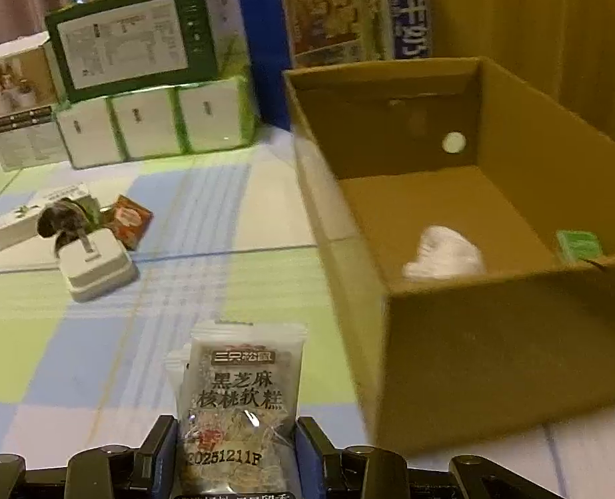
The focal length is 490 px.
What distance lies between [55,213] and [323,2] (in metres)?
0.406

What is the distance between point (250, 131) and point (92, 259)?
0.939ft

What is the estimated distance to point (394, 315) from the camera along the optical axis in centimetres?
20.5

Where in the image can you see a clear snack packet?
(240,420)

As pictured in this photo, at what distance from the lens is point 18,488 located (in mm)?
69

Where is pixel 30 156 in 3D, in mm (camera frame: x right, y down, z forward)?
(-402, -150, 651)

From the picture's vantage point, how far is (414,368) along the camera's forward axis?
0.744 ft

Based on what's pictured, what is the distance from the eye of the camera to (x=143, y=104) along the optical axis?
585mm

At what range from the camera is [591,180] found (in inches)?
13.50

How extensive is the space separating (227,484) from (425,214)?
40.1 centimetres

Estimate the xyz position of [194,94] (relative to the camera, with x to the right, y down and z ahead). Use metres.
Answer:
(-0.132, -0.192, 0.581)

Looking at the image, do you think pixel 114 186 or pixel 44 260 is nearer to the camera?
pixel 44 260

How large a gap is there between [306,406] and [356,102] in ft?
1.014

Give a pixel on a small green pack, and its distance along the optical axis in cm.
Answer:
[580,245], 33.4 cm

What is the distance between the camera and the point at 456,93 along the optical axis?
1.619 feet

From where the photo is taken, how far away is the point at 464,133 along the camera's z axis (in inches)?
20.78

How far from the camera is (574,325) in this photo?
0.226 meters

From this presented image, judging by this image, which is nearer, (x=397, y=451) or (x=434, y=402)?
(x=434, y=402)

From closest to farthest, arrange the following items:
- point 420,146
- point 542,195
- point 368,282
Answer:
point 368,282, point 542,195, point 420,146

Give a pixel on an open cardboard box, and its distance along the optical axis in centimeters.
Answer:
[503,314], 21.3 centimeters
